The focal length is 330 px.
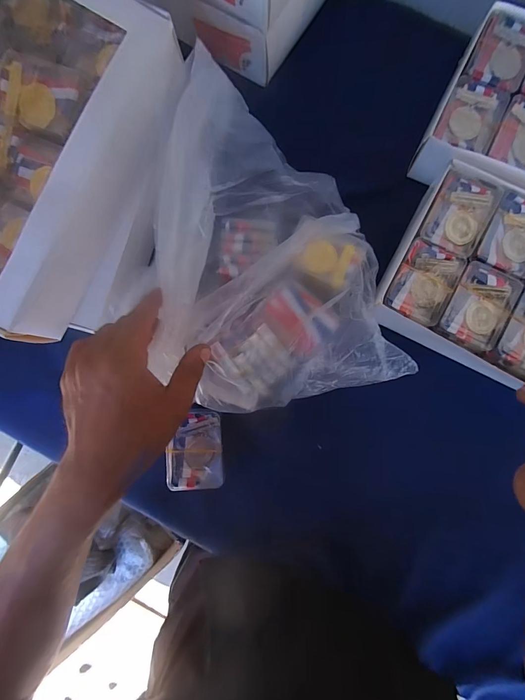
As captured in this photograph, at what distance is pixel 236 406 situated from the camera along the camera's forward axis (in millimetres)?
323

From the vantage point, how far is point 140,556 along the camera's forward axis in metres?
0.567

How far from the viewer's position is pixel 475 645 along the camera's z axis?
34.7 centimetres

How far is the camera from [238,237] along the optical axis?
1.082 feet

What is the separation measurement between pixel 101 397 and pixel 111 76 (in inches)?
10.34

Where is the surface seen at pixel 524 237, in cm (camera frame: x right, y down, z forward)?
(26.6, -11.4, 33.8)

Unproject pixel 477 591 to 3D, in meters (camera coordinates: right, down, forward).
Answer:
(0.227, 0.255, 0.351)

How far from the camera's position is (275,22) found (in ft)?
1.134

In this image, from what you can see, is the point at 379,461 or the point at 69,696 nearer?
the point at 379,461

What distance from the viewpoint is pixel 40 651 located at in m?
0.263

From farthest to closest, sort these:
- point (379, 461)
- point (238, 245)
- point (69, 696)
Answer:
1. point (69, 696)
2. point (379, 461)
3. point (238, 245)

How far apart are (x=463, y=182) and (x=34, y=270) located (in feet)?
1.338

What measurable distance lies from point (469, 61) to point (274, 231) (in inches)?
10.78

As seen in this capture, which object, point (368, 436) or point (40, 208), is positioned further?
point (368, 436)

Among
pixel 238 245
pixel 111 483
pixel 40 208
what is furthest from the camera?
pixel 238 245

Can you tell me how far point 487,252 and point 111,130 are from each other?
0.369m

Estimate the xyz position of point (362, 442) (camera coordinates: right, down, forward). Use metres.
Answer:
(0.125, 0.116, 0.415)

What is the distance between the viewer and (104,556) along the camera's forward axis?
54.7cm

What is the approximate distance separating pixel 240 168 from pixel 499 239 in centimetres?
26.8

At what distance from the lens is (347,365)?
315mm

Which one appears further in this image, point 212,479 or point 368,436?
point 368,436

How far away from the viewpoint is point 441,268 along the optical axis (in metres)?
0.334

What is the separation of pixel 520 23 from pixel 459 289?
0.938 ft
